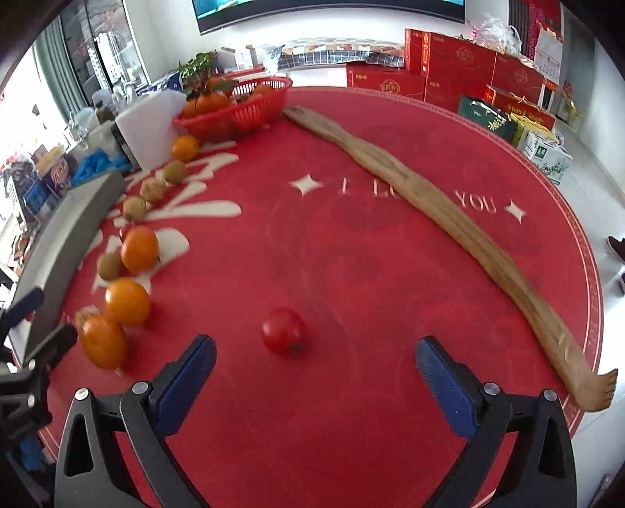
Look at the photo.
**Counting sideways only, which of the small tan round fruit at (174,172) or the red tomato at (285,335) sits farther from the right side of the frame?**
the small tan round fruit

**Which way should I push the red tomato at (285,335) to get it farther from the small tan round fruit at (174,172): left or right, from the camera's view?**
right

